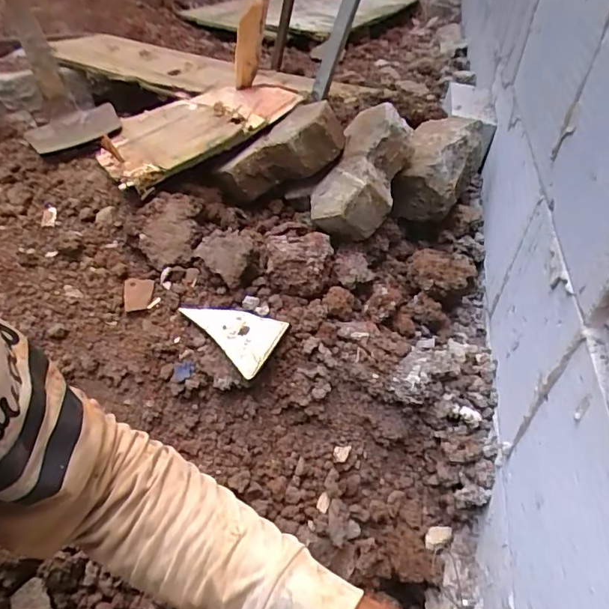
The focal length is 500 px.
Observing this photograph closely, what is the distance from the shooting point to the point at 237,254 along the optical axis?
0.625m

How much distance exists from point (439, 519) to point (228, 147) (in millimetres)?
569

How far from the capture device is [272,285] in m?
0.641

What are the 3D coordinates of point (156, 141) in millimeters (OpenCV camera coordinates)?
(-239, -265, 806)

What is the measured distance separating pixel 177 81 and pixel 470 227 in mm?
693

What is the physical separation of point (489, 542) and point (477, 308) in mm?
329

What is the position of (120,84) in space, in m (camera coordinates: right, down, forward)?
(-0.380, -0.454, 1.025)

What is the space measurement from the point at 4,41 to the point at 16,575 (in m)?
1.285

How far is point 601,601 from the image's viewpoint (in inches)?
11.58

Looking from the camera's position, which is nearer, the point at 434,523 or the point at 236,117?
the point at 434,523

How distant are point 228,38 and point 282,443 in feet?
4.863

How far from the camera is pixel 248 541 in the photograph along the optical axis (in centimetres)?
33.7

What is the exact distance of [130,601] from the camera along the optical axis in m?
0.547

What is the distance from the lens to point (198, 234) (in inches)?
27.01

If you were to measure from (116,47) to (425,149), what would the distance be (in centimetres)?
83.4

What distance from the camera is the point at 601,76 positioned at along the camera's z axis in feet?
1.457

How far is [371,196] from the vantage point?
650mm

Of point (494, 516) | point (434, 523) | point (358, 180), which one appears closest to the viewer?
point (494, 516)

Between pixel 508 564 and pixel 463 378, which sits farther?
pixel 463 378

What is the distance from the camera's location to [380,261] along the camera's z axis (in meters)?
0.714

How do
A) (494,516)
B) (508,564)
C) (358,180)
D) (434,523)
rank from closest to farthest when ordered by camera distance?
(508,564) < (494,516) < (434,523) < (358,180)

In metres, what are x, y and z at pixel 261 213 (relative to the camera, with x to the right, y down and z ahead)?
(-0.067, -0.143, 0.773)

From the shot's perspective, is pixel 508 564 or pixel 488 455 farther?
pixel 488 455
